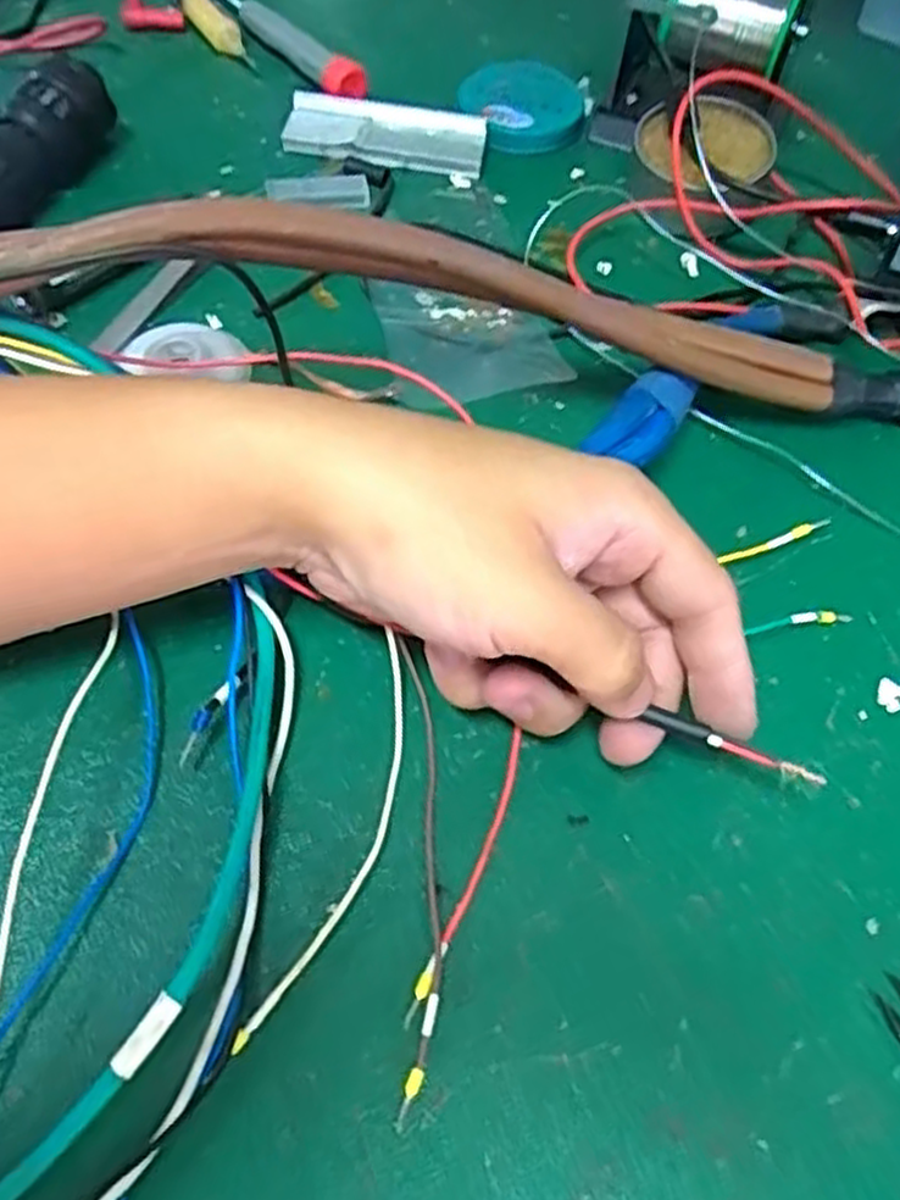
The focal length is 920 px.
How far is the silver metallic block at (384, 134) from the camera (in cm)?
44.4
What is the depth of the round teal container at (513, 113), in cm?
45.9
